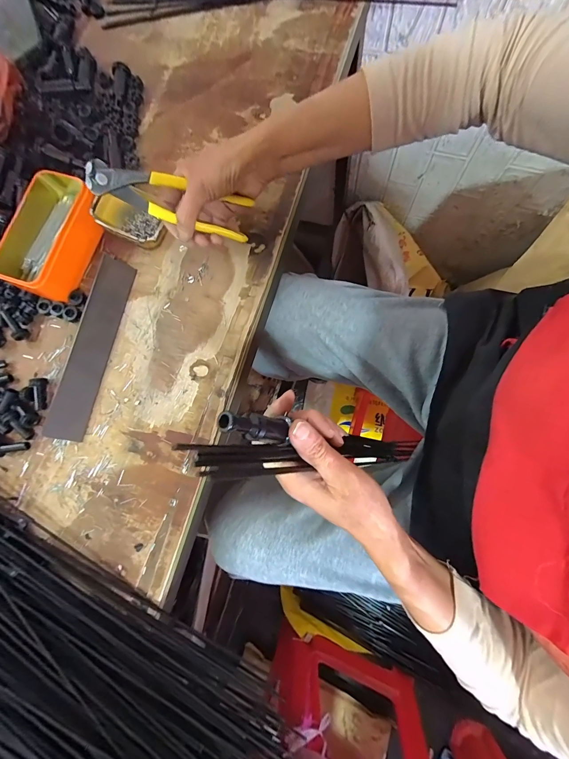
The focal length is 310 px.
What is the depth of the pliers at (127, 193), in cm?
34.3
